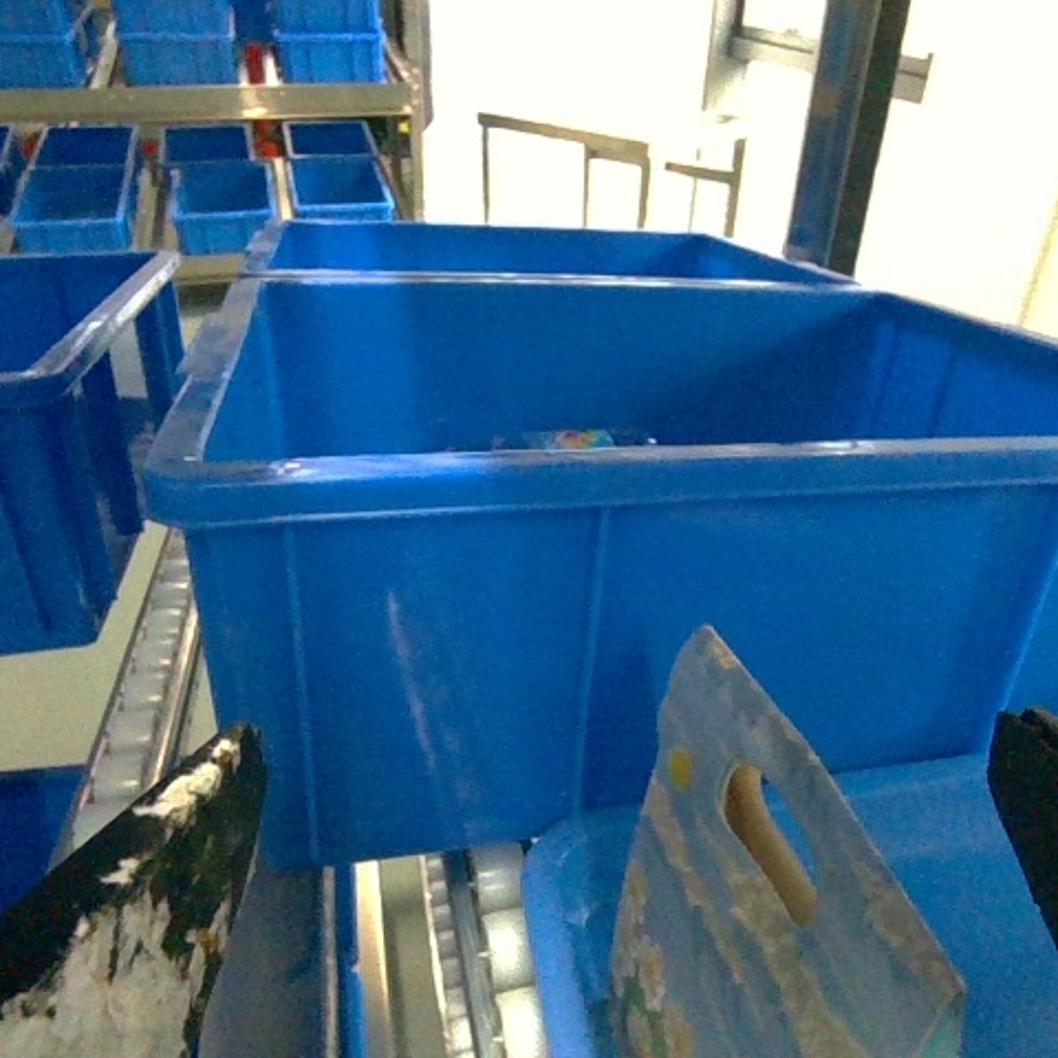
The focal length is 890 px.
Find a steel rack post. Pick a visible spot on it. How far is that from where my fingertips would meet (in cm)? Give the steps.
Where the fingertips would meet: at (640, 745), depth ≈ 10.0 cm
Steel rack post: at (838, 133), depth ≈ 76.2 cm
Forward = object depth - fingertip depth = 76.2 - 10.0 = 66.2 cm
Right of the fingertips ≈ 22.9 cm
Down from the fingertips ≈ -38.0 cm
Total distance = √(forward² + right² + down²) = √(66.2² + 22.9² + (-38.0)²) = 79.7 cm
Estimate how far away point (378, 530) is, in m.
0.270
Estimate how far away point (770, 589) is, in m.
0.322
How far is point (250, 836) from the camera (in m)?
0.096
